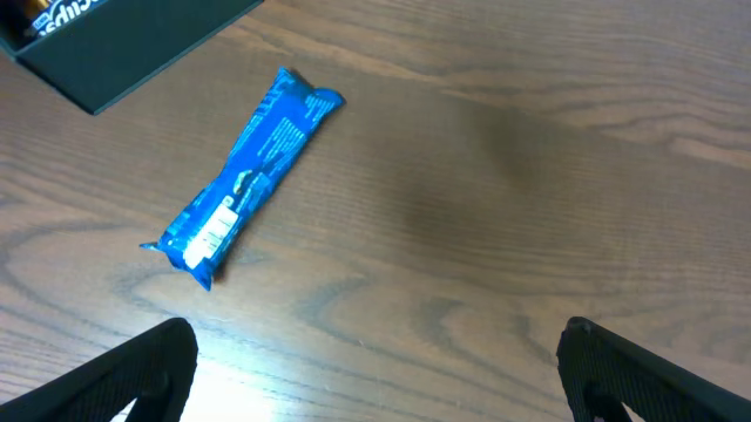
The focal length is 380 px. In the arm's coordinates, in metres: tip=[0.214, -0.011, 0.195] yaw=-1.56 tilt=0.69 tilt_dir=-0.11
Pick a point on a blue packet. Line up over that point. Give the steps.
Blue packet: pixel (296, 106)
Going straight down, the gripper lands at: (346, 322)
Offset right in the image ≈ -0.043 m
Offset up in the image ≈ 0.160 m
Image right, in the arm's axes = (cos(yaw), sin(yaw)) = (cos(-1.56), sin(-1.56)) = (0.011, -1.000)
Image up, in the arm's axes = (-sin(yaw), cos(yaw)) = (1.000, 0.011)
Move = offset right · image right + offset up · image up = -0.043 · (0.011, -1.000) + 0.160 · (1.000, 0.011) = (0.160, 0.045) m
Goal = tip + move = (0.214, -0.011) + (0.160, 0.045) = (0.374, 0.034) m
Length of the move = √(0.160² + 0.045²) = 0.166 m
Lined up before the move (within 0.02 m)? 0.166 ≥ 0.02, so no
